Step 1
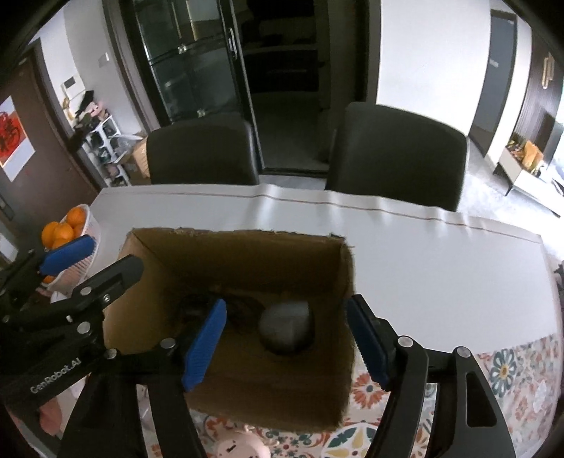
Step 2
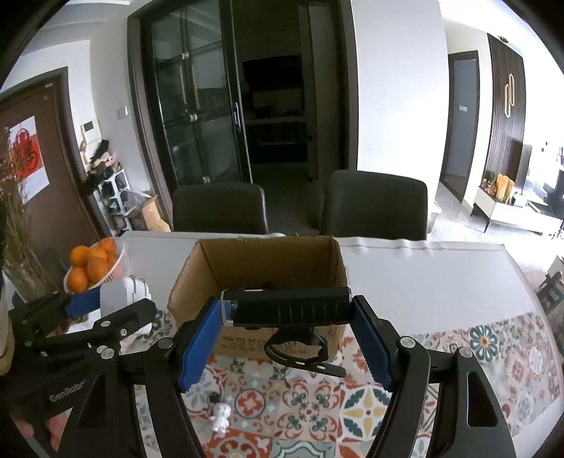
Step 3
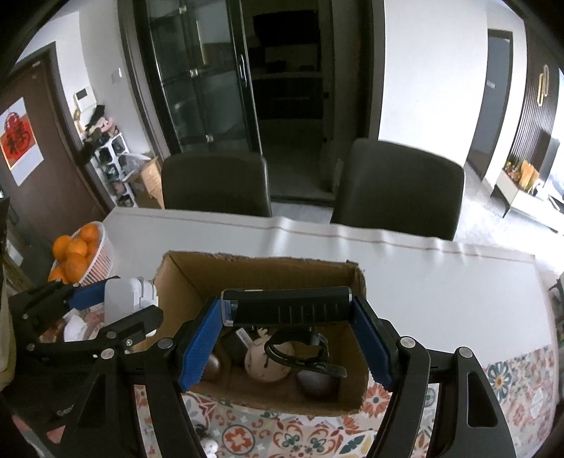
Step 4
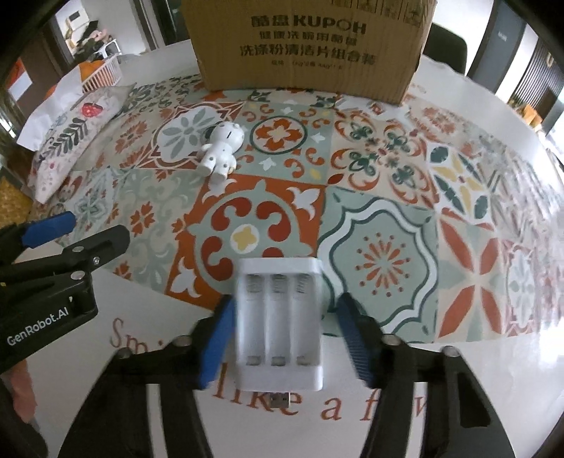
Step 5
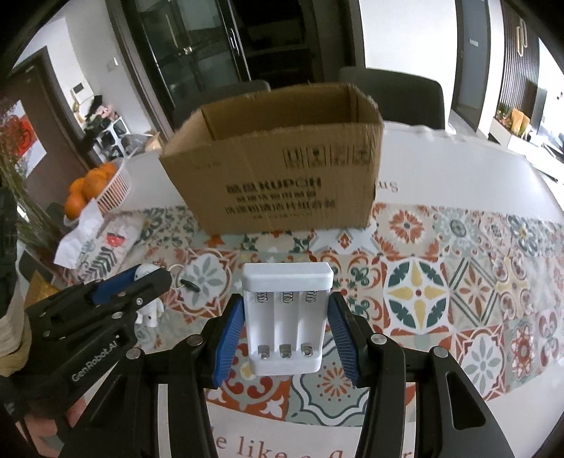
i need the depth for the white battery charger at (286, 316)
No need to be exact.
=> The camera is separated from the white battery charger at (286, 316) by 5 in.
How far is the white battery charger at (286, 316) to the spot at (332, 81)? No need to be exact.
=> The white battery charger at (286, 316) and the spot at (332, 81) are 62 in apart.
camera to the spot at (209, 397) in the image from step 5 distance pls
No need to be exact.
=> From the lens, the spot at (209, 397) in the image from step 5 is about 7 in away.
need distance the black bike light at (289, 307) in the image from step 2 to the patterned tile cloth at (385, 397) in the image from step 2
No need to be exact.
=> The 3D distance between the black bike light at (289, 307) in the image from step 2 and the patterned tile cloth at (385, 397) in the image from step 2 comes to 12 in.
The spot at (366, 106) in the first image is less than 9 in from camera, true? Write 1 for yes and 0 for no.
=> 0
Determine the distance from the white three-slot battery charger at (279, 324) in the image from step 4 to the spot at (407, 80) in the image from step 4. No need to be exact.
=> The distance separating the white three-slot battery charger at (279, 324) in the image from step 4 and the spot at (407, 80) in the image from step 4 is roughly 10 in.
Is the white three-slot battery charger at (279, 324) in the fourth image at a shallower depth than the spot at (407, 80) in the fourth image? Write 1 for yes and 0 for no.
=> 1
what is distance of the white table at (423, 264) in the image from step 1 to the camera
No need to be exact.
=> From where the picture was taken, the white table at (423, 264) in the image from step 1 is about 12 in away.
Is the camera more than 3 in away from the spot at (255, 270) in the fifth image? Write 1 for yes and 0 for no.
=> 1
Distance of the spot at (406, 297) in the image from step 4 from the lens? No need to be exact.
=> From the lens, the spot at (406, 297) in the image from step 4 is about 5 in away.
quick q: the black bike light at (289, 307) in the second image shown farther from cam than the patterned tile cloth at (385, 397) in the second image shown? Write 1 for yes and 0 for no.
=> 0
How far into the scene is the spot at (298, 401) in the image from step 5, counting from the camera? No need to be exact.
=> Looking through the camera, the spot at (298, 401) in the image from step 5 is about 7 in away.
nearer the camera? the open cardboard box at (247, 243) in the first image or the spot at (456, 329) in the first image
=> Checking the open cardboard box at (247, 243) in the first image against the spot at (456, 329) in the first image, the one with less depth is the open cardboard box at (247, 243) in the first image.
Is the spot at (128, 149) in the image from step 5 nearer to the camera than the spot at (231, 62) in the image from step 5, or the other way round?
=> The nearer to the camera, of the spot at (231, 62) in the image from step 5 and the spot at (128, 149) in the image from step 5, is the spot at (231, 62) in the image from step 5.
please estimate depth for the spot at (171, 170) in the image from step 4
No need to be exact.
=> The distance from the camera to the spot at (171, 170) in the image from step 4 is 6 in.
